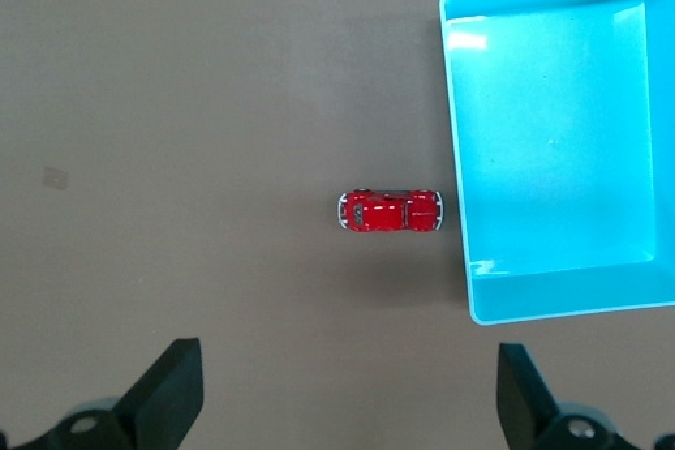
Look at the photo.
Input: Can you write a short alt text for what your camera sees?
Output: A small red toy car sits on a plain grey-brown surface beside a bright blue bin, with two dark gripper fingers in the foreground.
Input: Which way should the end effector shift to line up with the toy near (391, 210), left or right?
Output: Right.
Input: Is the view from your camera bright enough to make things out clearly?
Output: Yes, the scene is evenly lit and clear, with soft shadows and a few shiny reflections.
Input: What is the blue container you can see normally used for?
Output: Holding or storing things
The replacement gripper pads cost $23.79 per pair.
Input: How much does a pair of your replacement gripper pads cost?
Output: $23.79
